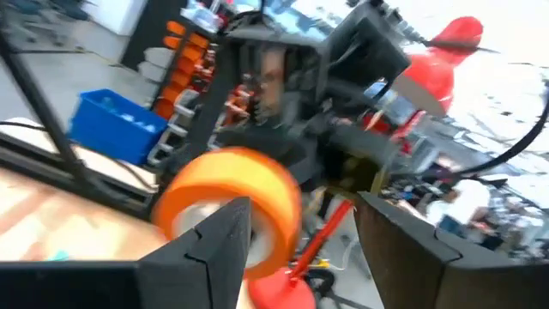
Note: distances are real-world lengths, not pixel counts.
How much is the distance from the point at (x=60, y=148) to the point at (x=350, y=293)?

Just about 253cm.

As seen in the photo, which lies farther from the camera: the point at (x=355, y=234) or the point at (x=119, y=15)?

The point at (x=119, y=15) is the farther one.

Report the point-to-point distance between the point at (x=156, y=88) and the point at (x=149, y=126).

roughly 61cm

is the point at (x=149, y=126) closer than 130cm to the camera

no

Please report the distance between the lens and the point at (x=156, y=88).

Roughly 268cm.

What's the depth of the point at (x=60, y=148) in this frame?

I'd estimate 47cm.

